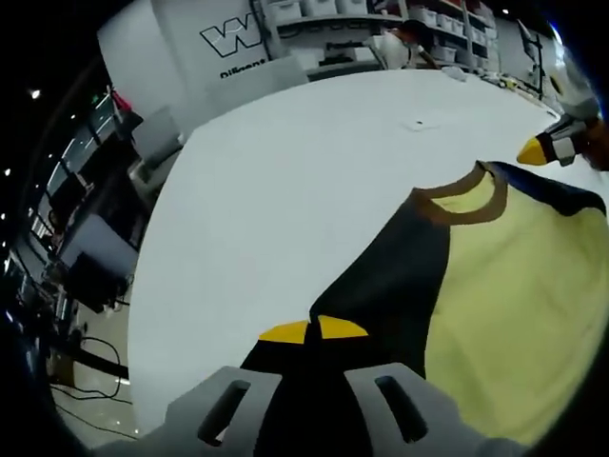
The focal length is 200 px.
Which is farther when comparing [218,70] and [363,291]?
[218,70]

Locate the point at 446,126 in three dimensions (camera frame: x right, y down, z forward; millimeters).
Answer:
(230, -170, 248)

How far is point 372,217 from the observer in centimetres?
16.7

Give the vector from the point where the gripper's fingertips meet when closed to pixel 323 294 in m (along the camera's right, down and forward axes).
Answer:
(0.012, -0.006, 0.006)

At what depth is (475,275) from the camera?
104 millimetres

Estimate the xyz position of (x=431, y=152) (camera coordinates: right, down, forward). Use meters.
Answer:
(0.154, -0.095, 0.208)

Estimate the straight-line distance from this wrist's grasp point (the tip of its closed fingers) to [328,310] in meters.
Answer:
0.015

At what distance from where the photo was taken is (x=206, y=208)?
237 mm

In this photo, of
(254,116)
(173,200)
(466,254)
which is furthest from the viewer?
(254,116)

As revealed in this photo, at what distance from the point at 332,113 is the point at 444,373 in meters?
0.412

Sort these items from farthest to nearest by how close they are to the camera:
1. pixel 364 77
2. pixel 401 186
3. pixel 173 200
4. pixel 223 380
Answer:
pixel 364 77 > pixel 173 200 > pixel 401 186 > pixel 223 380

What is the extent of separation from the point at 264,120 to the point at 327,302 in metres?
0.433

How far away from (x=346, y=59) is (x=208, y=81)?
145.4cm

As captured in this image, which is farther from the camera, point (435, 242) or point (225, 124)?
point (225, 124)

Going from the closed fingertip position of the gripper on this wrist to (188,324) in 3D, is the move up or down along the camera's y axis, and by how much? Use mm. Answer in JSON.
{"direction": "down", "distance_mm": 34}

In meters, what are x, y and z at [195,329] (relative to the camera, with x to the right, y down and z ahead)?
(-0.096, 0.086, 0.135)

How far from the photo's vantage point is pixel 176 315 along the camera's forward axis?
0.480 feet

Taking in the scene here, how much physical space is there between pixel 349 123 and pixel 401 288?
0.282 meters

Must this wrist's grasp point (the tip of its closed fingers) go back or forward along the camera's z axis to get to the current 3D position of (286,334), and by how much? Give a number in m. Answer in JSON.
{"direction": "back", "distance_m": 0.037}

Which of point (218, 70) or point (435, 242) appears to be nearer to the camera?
point (435, 242)

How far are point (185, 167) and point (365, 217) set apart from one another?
0.405 meters

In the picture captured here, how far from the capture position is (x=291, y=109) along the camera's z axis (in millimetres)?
422

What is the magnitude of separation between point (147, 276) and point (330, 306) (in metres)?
0.229

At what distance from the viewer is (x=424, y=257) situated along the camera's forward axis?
0.401ft

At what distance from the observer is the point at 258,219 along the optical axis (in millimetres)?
199

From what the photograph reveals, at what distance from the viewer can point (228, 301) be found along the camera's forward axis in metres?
0.147

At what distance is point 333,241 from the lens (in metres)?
0.162
